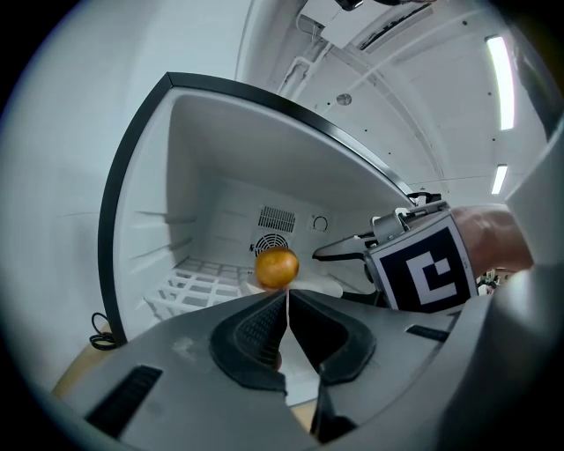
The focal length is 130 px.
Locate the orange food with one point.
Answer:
(277, 268)

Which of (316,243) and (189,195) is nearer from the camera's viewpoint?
(189,195)

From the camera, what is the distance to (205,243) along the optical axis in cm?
25.3

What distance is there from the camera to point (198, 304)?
11.6 cm

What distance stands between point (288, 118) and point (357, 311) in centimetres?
15.0

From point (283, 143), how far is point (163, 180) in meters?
0.124

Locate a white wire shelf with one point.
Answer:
[198,286]

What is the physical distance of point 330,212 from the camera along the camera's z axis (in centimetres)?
35.2

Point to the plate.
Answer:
(333, 284)

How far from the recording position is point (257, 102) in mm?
85

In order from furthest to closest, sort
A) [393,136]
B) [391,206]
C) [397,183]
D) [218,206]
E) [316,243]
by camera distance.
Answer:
[393,136] > [316,243] > [218,206] > [391,206] > [397,183]

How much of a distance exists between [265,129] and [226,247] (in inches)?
9.28

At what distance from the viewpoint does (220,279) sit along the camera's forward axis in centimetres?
18.7

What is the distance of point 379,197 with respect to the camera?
0.188 m

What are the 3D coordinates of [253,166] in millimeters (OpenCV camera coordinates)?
(-44, -90, 187)

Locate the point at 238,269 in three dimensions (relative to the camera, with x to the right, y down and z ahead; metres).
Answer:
(-0.091, 0.090, 0.259)

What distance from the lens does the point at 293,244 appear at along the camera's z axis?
322 mm

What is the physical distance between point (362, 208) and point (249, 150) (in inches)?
9.78

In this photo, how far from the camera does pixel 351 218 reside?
0.307 meters
